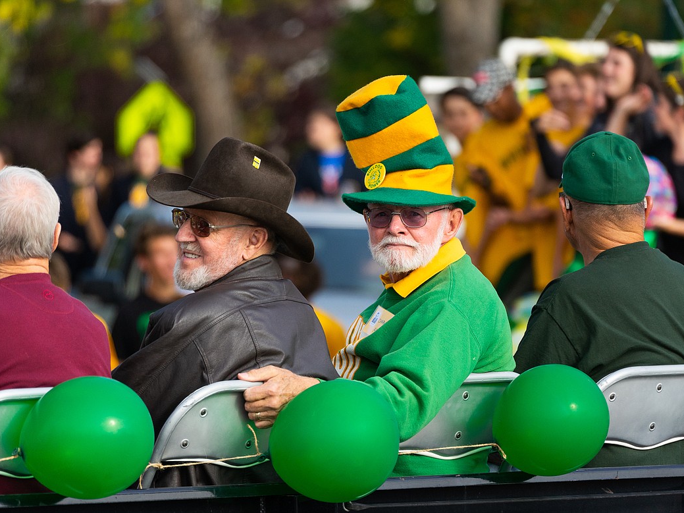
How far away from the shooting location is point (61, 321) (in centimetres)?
677

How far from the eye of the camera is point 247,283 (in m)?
7.23

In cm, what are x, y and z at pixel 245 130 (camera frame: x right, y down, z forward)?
(-246, -322, 5755)

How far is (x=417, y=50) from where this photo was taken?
37.9 metres

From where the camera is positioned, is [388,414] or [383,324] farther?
[383,324]

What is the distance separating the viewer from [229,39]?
59.9 m

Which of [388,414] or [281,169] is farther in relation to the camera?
[281,169]

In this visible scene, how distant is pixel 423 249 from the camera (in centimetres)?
755

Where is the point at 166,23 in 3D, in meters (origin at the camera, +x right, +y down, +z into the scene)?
(-2.36, -3.14, 30.41)

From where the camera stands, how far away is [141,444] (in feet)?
19.1

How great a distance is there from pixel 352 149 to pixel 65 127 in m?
41.3

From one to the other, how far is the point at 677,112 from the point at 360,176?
6284mm

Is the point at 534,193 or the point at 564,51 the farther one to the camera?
the point at 564,51

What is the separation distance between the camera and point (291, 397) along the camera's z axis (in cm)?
646

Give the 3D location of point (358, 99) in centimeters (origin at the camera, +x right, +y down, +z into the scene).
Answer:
(6, -54, 782)

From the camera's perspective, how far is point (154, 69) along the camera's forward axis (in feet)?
164

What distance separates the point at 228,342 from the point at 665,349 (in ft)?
4.73

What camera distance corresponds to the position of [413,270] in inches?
299

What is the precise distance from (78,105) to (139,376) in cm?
4448

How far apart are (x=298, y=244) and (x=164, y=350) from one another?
0.98 meters

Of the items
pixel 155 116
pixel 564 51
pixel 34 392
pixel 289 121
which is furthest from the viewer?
pixel 289 121

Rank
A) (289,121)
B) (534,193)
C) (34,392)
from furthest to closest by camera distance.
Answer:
(289,121) > (534,193) > (34,392)

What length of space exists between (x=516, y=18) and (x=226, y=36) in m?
23.5
